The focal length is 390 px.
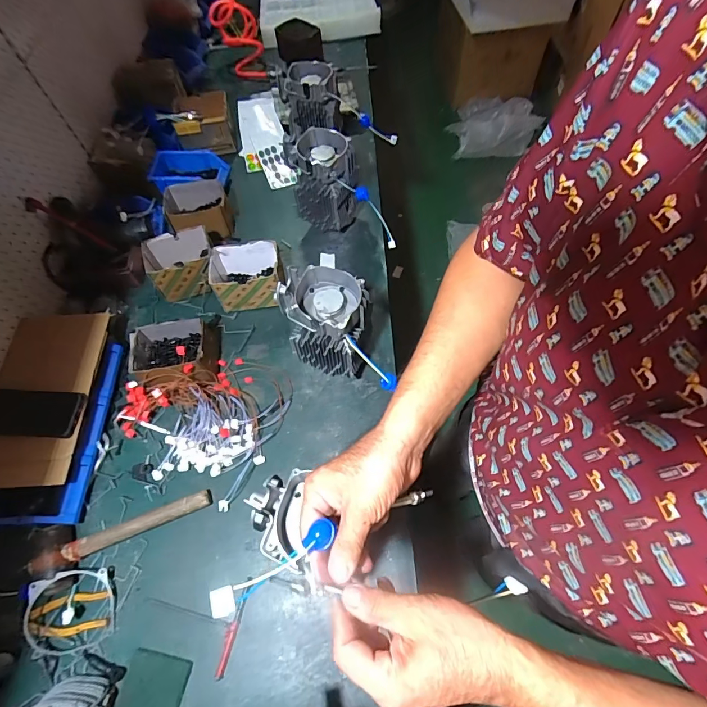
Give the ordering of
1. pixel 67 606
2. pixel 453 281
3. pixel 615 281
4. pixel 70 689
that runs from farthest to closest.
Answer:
pixel 67 606
pixel 70 689
pixel 453 281
pixel 615 281

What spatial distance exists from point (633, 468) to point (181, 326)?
760 mm

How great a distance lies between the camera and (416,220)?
2042mm

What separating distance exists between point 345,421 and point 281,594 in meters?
0.30

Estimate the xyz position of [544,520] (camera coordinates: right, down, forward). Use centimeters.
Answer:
(15.6, 13.6, 32.1)

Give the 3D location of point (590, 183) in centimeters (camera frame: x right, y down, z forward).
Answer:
(14.1, -10.1, 23.4)

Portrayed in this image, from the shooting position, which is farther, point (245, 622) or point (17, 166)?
point (17, 166)

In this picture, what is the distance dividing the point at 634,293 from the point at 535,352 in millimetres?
81

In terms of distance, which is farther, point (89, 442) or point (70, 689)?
point (89, 442)

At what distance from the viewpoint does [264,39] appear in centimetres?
137.4

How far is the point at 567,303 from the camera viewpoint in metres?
0.24

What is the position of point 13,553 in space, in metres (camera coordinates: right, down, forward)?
(-0.592, 0.348, 0.684)

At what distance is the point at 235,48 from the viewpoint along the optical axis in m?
1.33

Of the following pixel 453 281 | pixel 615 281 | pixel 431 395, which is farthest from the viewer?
pixel 453 281

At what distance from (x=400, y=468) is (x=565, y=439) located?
132 millimetres

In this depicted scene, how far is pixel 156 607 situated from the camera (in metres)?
0.62

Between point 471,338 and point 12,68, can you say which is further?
point 12,68

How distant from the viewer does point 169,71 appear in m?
1.10

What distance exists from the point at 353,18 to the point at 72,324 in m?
1.49

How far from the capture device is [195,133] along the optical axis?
105.1 cm

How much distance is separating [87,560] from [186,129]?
3.348 ft

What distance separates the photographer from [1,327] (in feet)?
2.41

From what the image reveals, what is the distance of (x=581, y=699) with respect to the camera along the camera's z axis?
25.8 cm
